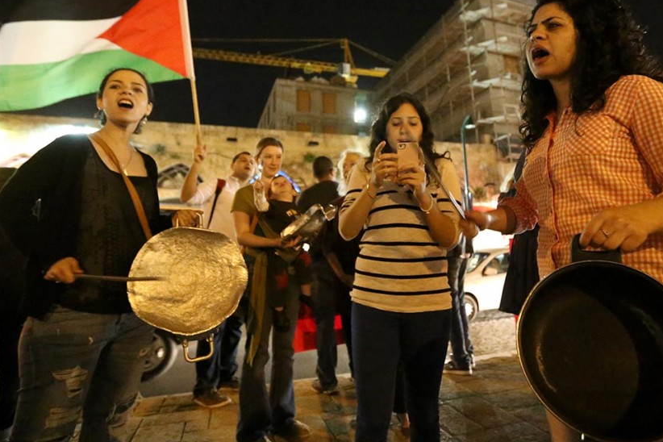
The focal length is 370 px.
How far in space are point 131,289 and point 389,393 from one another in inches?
53.2

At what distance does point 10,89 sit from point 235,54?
189 feet

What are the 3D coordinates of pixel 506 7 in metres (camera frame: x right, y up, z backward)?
(14.81, 18.03, -29.88)

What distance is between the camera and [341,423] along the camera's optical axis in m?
3.29

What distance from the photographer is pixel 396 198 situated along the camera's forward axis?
2.06m

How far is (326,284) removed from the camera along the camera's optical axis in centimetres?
405

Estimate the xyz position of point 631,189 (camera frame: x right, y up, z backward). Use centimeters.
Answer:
(104, 11, -126)

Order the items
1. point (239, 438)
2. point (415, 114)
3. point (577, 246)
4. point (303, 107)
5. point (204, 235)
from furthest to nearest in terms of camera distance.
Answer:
1. point (303, 107)
2. point (239, 438)
3. point (415, 114)
4. point (204, 235)
5. point (577, 246)

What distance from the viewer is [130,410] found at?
200 centimetres

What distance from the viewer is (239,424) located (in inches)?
114

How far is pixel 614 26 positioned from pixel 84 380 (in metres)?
2.75

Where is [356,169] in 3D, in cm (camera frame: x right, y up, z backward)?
(16, 32, -225)

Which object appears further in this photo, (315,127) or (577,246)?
(315,127)

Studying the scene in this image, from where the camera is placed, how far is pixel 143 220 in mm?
1946

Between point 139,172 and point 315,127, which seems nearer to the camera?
point 139,172

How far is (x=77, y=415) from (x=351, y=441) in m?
2.01

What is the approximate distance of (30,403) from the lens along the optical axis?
5.30 ft

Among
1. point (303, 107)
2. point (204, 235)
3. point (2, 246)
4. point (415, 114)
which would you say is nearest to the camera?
point (204, 235)

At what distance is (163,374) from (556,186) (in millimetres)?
5127

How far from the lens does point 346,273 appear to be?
3.53 meters

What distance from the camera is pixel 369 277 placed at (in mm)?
2006

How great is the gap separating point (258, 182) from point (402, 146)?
153 centimetres

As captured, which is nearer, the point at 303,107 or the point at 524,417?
the point at 524,417
